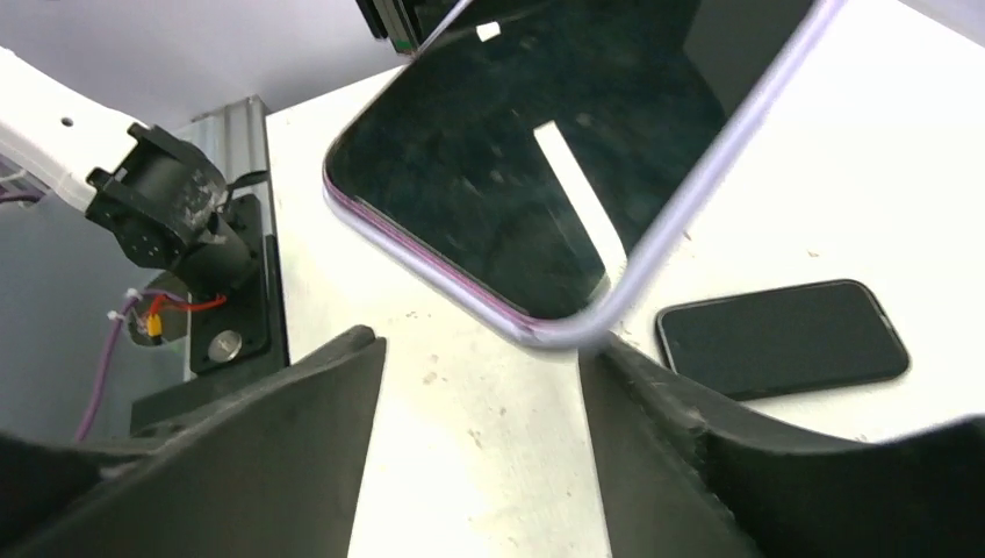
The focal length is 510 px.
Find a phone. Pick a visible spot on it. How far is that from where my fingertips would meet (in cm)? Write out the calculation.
Where the fingertips would meet: pixel (478, 340), depth ≈ 14.9 cm
Phone: pixel (802, 337), depth ≈ 34.1 cm
Ahead = object depth − fingertip depth = 34.1 − 14.9 = 19.2 cm
Right of the fingertips ≈ 21.6 cm
Down from the fingertips ≈ 2.2 cm
Distance = √(ahead² + right² + down²) = √(19.2² + 21.6² + 2.2²) = 29.0 cm
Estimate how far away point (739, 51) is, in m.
0.100
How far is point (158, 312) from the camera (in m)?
0.462
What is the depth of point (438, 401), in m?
0.377
